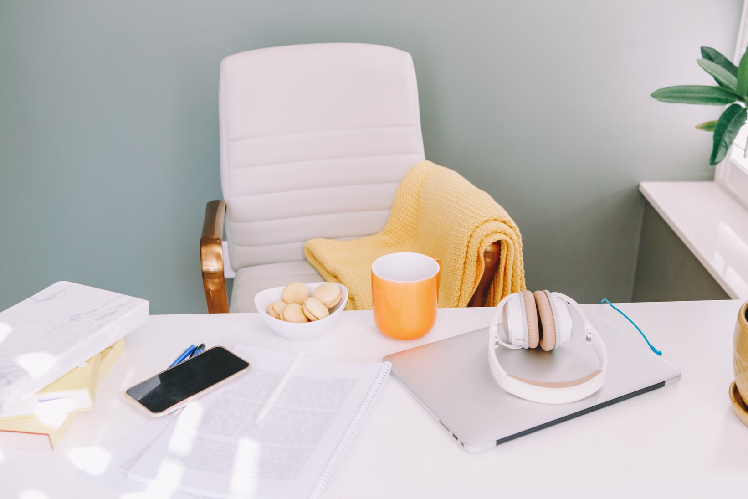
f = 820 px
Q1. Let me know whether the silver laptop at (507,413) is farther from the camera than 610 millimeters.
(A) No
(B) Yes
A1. (B)

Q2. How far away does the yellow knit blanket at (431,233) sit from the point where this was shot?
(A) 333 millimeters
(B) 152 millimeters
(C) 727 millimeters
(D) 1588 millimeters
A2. (D)

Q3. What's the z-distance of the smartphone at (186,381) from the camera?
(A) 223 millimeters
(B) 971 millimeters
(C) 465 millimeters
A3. (B)

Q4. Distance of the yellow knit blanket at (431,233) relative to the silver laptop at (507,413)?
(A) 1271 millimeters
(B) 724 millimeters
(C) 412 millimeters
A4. (B)

